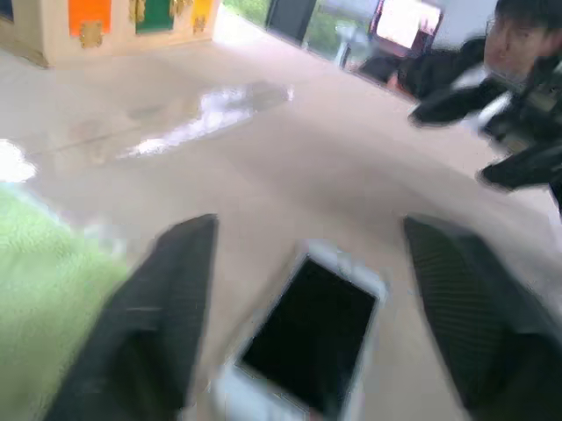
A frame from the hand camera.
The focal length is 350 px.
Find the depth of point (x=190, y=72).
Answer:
About 38.3 cm.
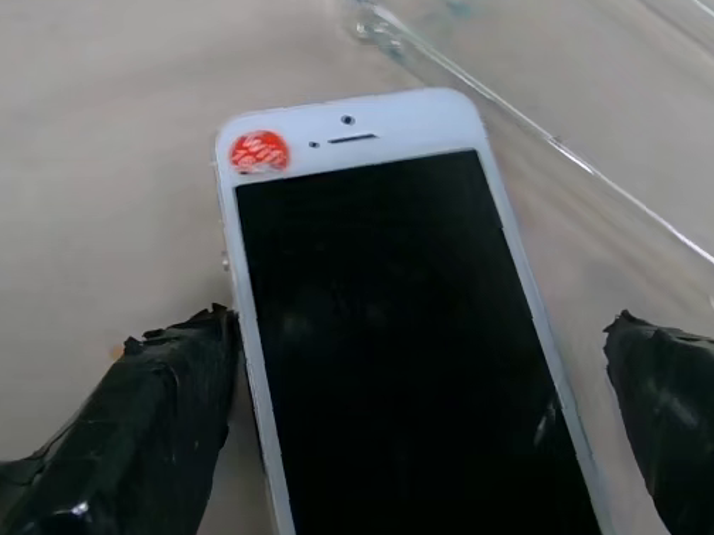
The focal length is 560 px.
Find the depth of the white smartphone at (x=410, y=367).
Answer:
About 8.9 cm.
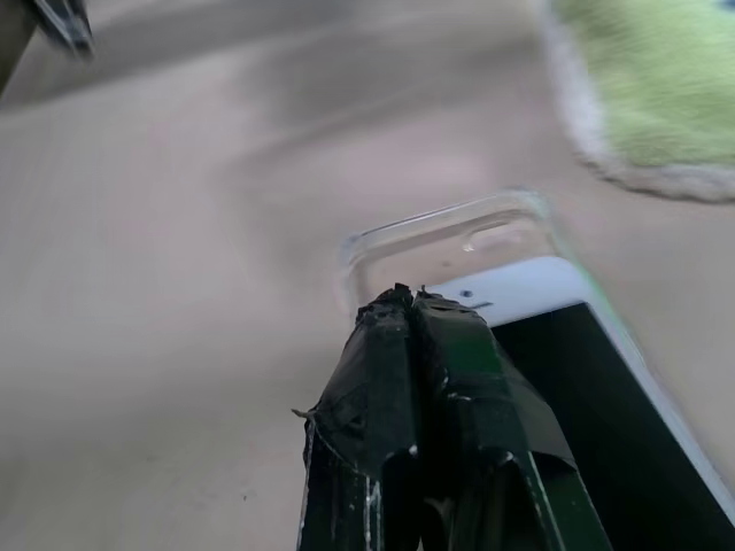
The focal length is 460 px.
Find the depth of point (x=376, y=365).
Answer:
About 6.5 cm.
